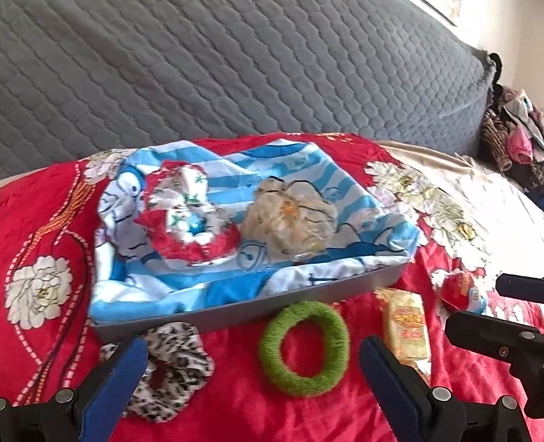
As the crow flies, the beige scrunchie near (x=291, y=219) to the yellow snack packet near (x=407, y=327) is 14.4 centimeters.
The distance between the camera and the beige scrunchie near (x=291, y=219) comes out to 25.2 centimeters.
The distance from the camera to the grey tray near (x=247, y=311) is 20.5 centimeters.
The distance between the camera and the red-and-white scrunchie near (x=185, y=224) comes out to 22.8 centimeters.
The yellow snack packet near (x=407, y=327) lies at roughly 20.1 centimeters from the camera.
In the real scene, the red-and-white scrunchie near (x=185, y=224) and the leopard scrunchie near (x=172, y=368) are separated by 12.1 centimeters, point to point.
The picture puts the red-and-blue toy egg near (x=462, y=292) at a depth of 23.0 centimeters.
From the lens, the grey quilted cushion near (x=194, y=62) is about 48.9 centimeters away.
